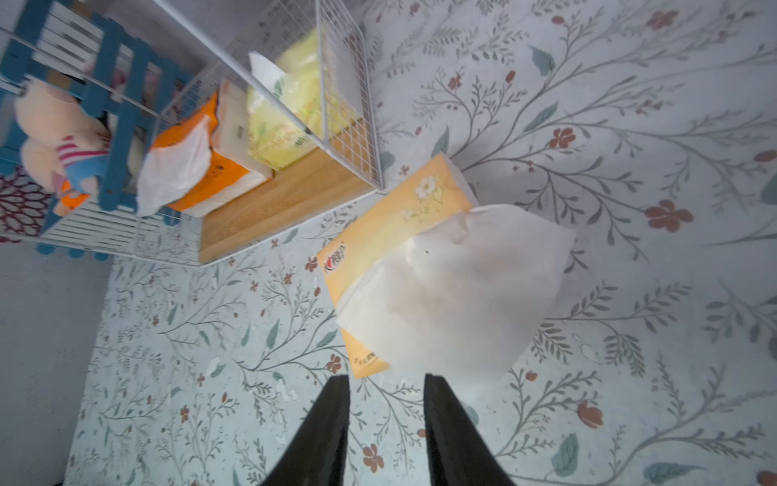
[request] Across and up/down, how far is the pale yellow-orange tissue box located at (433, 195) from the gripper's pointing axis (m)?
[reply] 0.029 metres to the right and 0.034 metres up.
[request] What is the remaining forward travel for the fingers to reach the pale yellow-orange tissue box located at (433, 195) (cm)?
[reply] Approx. 10.4 centimetres.
